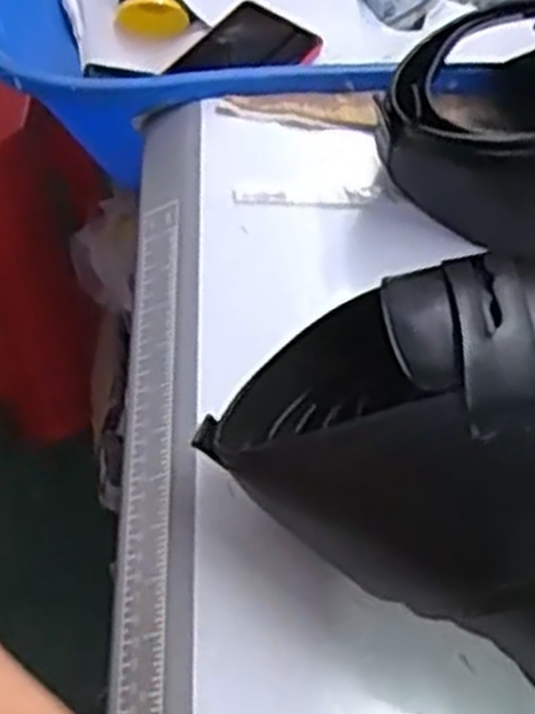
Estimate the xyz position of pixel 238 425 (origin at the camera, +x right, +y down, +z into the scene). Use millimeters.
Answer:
(-14, 31, 463)

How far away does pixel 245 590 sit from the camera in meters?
0.463

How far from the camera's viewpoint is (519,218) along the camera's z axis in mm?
589

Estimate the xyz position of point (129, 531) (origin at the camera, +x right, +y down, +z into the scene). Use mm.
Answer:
(-67, 83, 487)

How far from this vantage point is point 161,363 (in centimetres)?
53.4

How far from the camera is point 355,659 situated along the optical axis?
0.454 metres

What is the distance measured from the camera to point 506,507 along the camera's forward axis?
15.08 inches

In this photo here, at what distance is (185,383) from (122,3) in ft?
1.624

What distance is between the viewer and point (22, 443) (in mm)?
1302

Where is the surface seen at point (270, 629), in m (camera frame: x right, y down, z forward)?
(0.000, 0.119, 0.457)

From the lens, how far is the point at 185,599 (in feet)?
1.499

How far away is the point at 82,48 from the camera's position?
0.826 meters

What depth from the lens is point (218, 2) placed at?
2.883 feet
